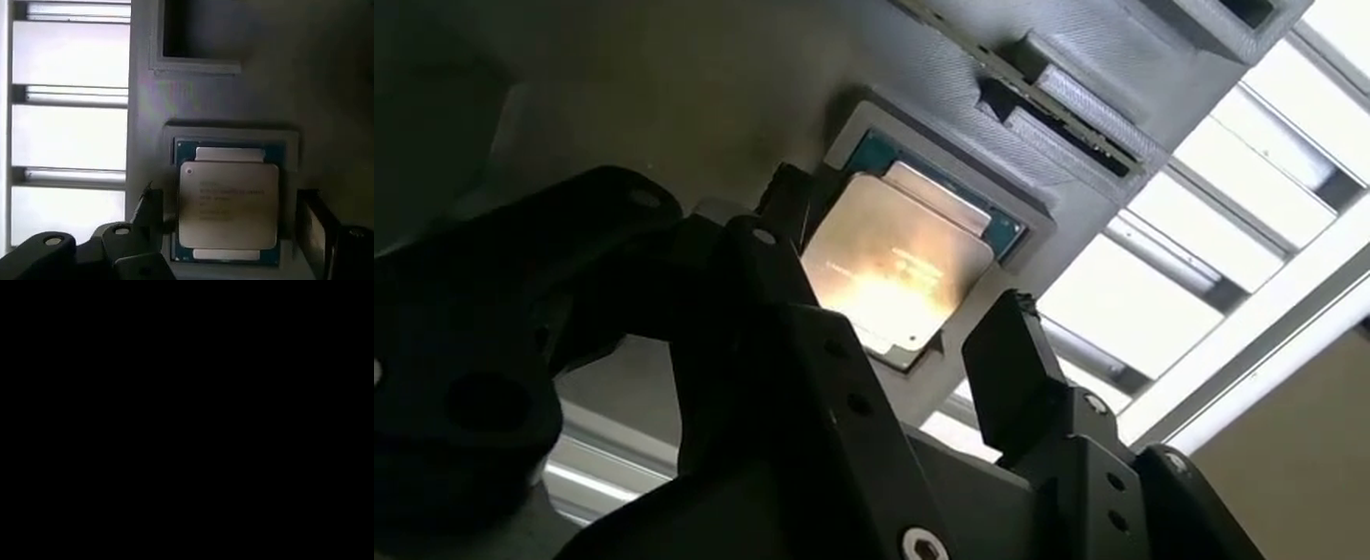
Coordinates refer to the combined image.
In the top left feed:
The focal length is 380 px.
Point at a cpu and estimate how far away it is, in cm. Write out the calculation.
Location: (230, 207)
Edges: (226, 261), (228, 143)
Size in the image = sqrt((228 - 226)**2 + (261 - 143)**2) = 118 px
True size ~ 5.2 cm
Depth = focal length * true size / size in the image = 380 * 5.2 / 118 = 16.7 cm
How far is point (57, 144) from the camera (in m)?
0.181
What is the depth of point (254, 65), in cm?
17.0
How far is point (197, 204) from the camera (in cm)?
15.9
